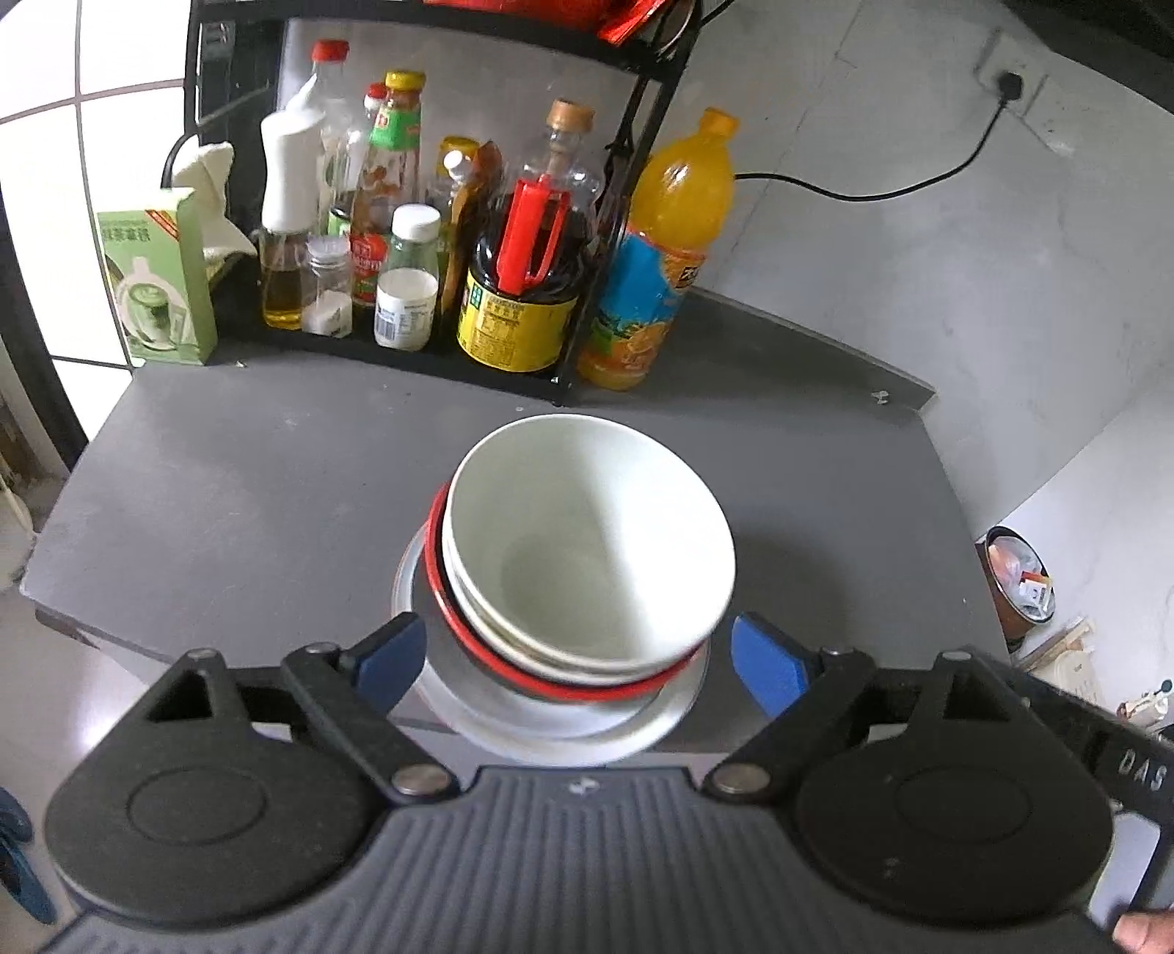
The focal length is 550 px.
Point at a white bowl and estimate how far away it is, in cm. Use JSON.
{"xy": [588, 541], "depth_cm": 35.5}
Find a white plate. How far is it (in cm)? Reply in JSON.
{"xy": [519, 726], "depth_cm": 30.5}
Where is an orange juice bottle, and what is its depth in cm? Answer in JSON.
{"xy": [682, 197], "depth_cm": 38.5}
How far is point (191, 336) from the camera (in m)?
0.387
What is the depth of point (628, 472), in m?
0.341
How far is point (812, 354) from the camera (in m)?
0.694
